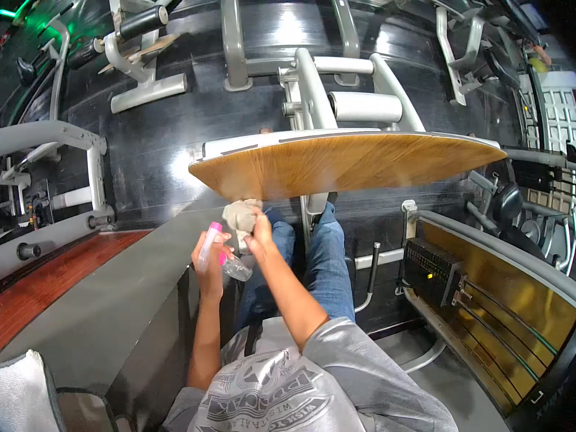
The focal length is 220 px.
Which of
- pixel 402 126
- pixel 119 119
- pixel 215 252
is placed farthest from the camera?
pixel 119 119

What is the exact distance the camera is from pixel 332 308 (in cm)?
49.6

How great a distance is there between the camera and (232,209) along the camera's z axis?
1.564 feet

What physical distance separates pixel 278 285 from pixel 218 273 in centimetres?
12.0

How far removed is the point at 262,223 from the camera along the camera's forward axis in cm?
49.4

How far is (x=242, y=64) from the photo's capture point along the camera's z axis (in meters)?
0.90

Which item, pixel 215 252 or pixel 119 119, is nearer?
pixel 215 252

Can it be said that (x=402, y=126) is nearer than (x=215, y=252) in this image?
No

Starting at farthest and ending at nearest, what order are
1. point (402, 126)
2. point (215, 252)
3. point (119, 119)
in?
point (119, 119), point (402, 126), point (215, 252)

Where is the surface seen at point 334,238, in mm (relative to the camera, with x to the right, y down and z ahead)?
(161, 77, 755)

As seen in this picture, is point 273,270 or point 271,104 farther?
point 271,104

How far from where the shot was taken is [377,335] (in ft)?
4.44

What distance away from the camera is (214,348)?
341 millimetres

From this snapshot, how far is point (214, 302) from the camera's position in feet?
1.14

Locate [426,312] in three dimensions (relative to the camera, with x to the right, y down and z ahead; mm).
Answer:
(885, 589, 1096)

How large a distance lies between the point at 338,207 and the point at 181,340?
3.424ft

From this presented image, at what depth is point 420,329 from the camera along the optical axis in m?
1.12

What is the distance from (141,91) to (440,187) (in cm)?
191.5

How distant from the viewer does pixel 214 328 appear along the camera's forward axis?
348mm

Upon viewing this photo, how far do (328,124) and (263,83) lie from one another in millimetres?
906

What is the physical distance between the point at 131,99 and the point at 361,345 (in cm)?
141.7

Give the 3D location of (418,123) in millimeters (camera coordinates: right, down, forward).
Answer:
(255, -178, 344)

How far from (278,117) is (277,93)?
0.14 meters
